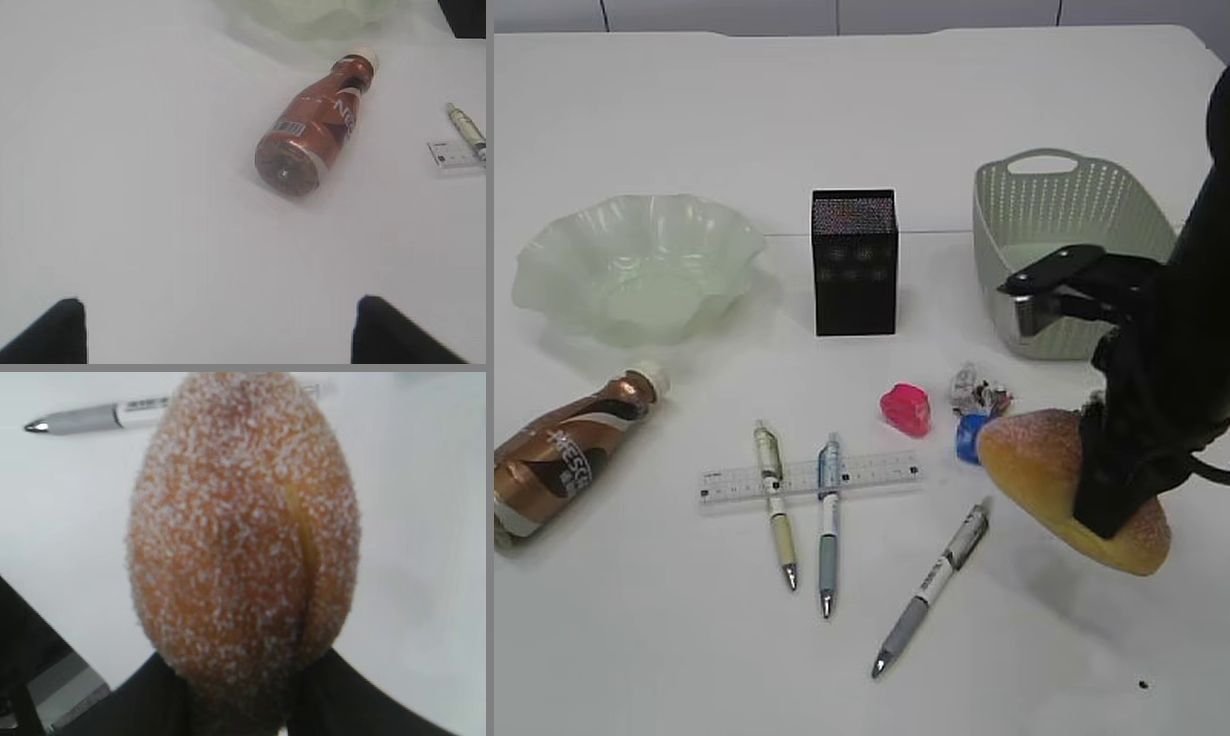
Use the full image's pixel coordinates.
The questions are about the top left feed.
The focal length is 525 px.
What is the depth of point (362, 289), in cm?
37.8
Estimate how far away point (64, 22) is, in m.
0.550
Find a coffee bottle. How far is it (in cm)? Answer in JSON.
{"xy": [316, 134], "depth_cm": 39.1}
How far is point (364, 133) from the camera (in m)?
0.473
